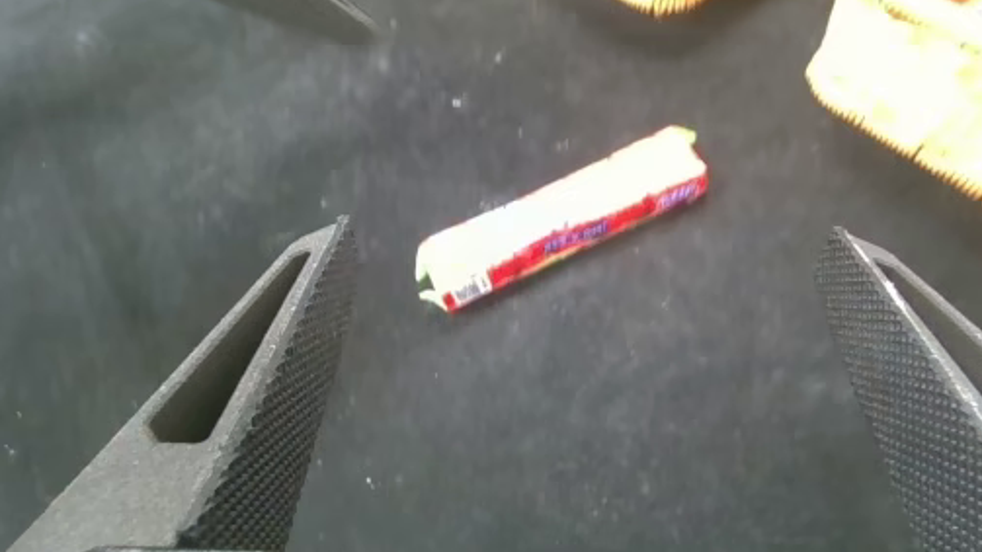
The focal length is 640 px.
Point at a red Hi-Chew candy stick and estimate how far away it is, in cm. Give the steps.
Location: (647, 180)
Opposite edges: (545, 188), (574, 252)
Apparent size = √((574 - 545)² + (252 - 188)²) = 70 px
Actual size ≈ 3.1 cm
Depth = focal length · actual size / apparent size = 640 · 3.1 / 70 = 28.3 cm
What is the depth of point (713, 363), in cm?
24.4
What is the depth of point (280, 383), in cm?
9.1
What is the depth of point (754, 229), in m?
0.271
